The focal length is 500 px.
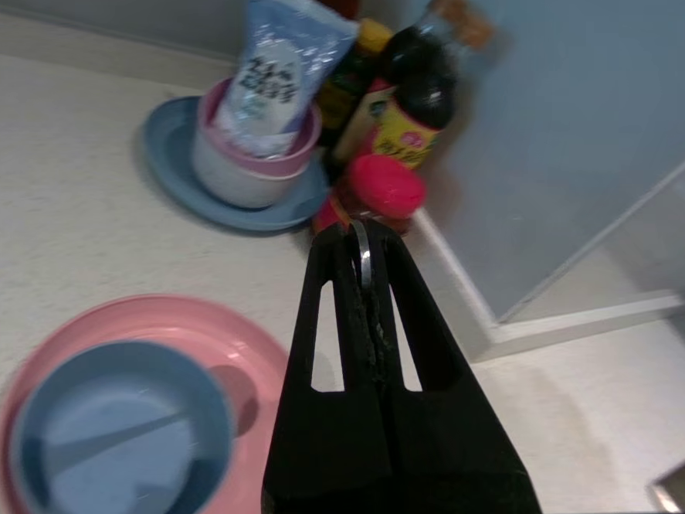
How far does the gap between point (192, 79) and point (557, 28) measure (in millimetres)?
414

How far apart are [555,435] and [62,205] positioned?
1.708ft

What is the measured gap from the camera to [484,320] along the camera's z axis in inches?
20.57

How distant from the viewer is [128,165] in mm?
491

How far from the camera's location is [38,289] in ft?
1.194

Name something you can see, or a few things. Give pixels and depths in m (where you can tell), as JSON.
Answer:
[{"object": "blue-grey plate", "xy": [174, 174]}, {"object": "pale pouch", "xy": [276, 73], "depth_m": 0.462}, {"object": "red-capped jar", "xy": [383, 188], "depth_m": 0.458}]

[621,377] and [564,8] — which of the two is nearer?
[564,8]

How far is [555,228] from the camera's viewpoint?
18.50 inches

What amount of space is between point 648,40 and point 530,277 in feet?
0.716

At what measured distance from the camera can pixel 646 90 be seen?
1.301ft

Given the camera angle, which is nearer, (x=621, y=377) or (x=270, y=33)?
(x=270, y=33)

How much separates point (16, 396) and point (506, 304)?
0.429 meters

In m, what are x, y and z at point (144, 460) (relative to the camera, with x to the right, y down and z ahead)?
(-0.127, 0.130, 0.316)

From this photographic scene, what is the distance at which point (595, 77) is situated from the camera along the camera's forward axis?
42.8 cm

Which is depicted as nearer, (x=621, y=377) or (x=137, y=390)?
(x=137, y=390)

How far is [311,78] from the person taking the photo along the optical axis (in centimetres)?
47.2

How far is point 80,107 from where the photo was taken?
51.1cm

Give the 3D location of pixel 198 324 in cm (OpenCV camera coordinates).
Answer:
(-11.6, 5.4, 39.8)
